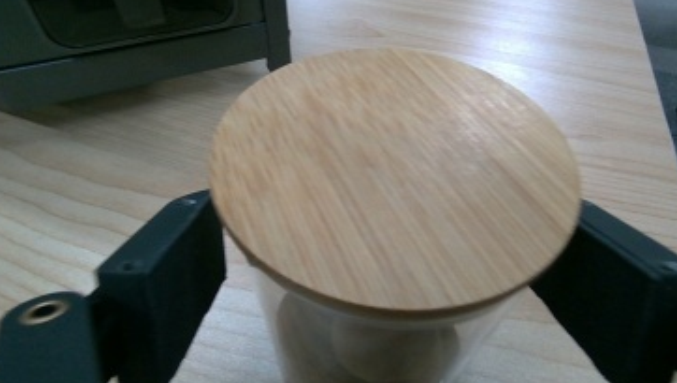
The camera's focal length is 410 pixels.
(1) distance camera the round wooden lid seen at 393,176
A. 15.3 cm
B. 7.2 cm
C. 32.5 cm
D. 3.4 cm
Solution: B. 7.2 cm
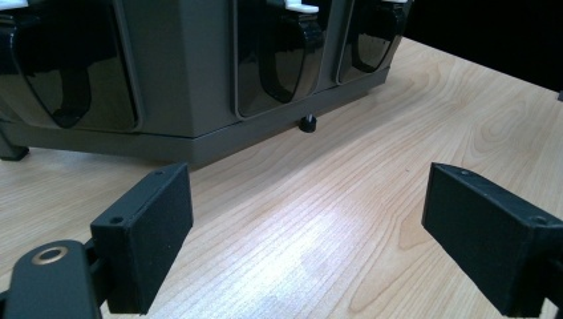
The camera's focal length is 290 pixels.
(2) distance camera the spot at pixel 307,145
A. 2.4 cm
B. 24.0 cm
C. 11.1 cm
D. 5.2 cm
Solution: B. 24.0 cm
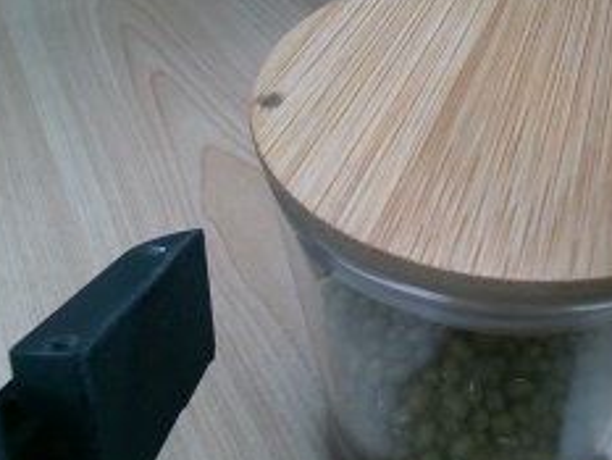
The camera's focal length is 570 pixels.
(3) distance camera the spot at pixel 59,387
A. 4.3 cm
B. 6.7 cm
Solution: B. 6.7 cm
